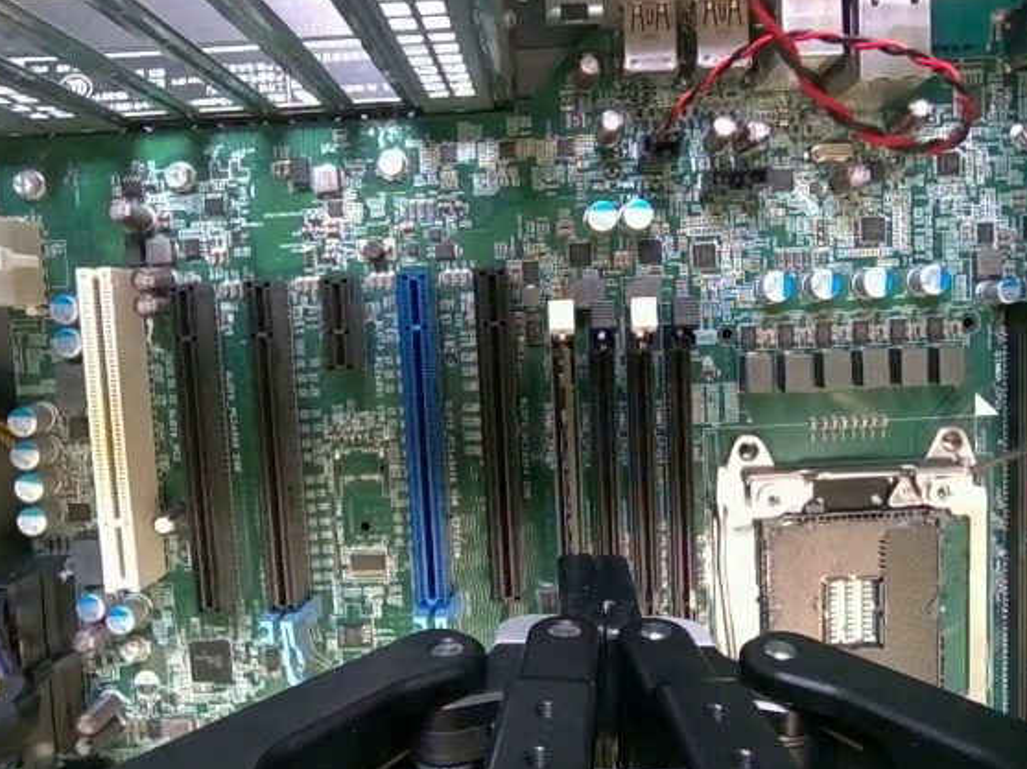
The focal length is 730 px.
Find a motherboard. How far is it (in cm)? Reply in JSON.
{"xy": [351, 371], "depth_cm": 20.1}
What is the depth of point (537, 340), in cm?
19.9
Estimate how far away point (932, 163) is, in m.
0.195
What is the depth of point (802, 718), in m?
0.099
